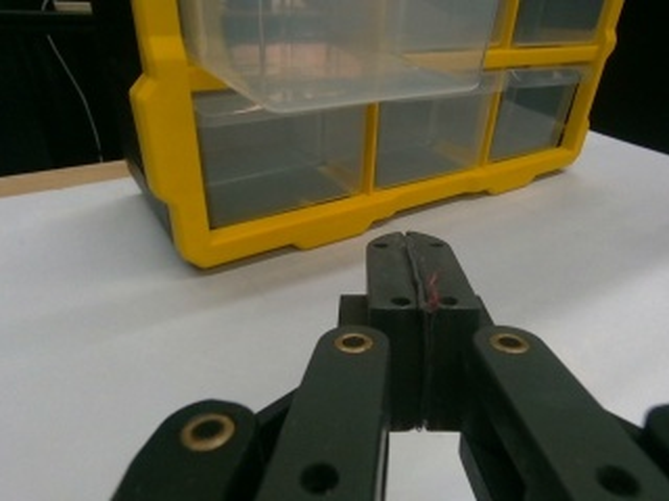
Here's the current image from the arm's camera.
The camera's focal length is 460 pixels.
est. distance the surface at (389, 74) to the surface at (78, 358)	197 millimetres
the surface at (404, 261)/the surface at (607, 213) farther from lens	The surface at (607, 213)
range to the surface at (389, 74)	191 millimetres
